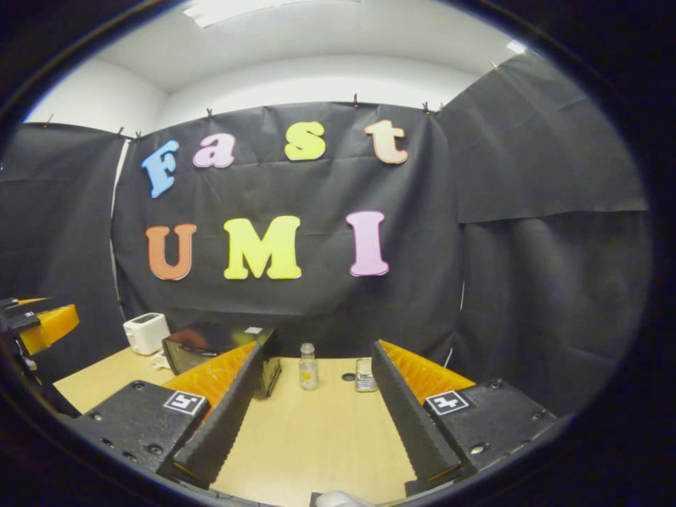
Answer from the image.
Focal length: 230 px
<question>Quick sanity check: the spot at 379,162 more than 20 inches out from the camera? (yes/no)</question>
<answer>Yes.</answer>
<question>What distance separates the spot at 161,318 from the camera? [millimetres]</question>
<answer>770 millimetres.</answer>
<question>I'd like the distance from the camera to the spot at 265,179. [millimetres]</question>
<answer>994 millimetres.</answer>
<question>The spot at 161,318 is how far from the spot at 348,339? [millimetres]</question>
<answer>885 millimetres.</answer>
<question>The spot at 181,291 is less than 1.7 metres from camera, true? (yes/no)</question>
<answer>Yes.</answer>
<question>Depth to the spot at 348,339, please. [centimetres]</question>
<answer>93.6 centimetres.</answer>
